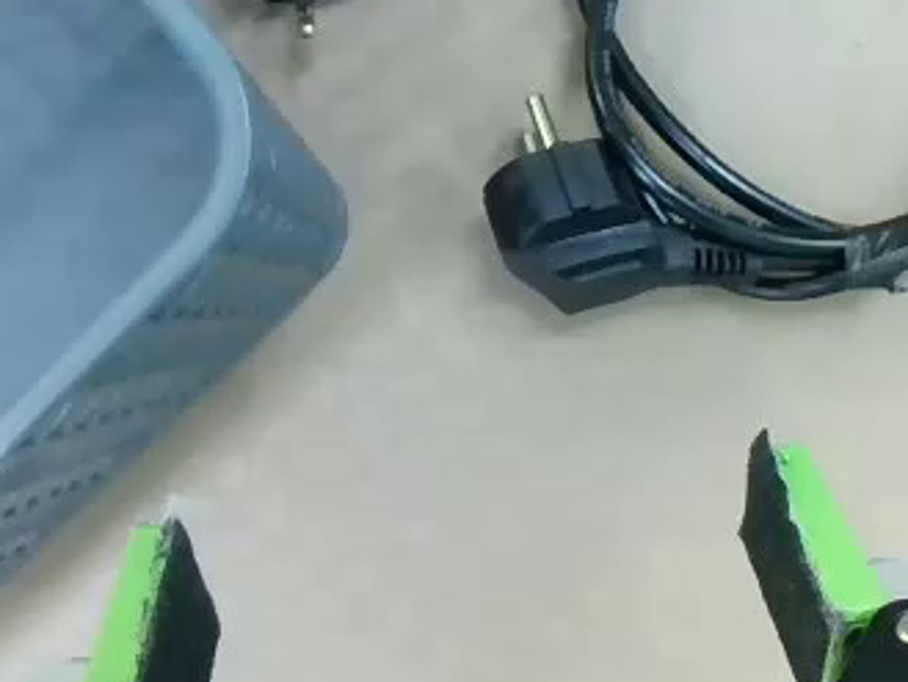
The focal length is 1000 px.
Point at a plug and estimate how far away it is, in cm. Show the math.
Pixel: (575, 230)
Opposite edges: (517, 278), (631, 174)
Size in the image = √((631 − 517)² + (278 − 174)²) = 154 px
True size ≈ 3.7 cm
Depth = focal length × true size ÷ size in the image = 1000 × 3.7 ÷ 154 = 24.0 cm
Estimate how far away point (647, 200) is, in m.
0.241
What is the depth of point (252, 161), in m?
0.147
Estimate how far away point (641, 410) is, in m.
0.263
